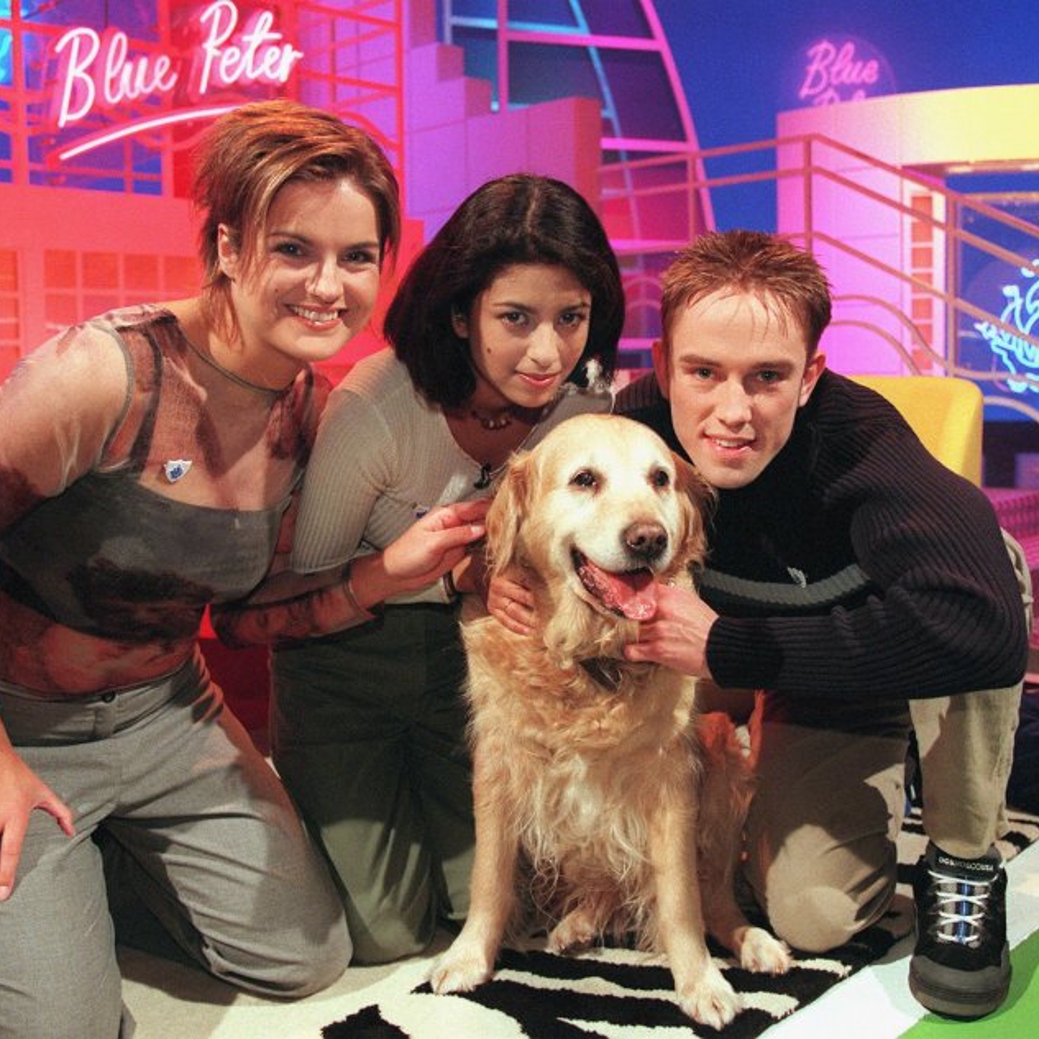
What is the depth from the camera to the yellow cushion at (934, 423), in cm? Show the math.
Edges: (869, 375), (982, 485)
True size parallel to the image plane: about 38.1 cm
Size in pixels = sqrt((982 - 869)^2 + (485 - 375)^2) = 158 px
Focal length: about 1220 px
Depth = focal length * true size / size in pixels = 1220 * 38.1 / 158 = 294.2 cm
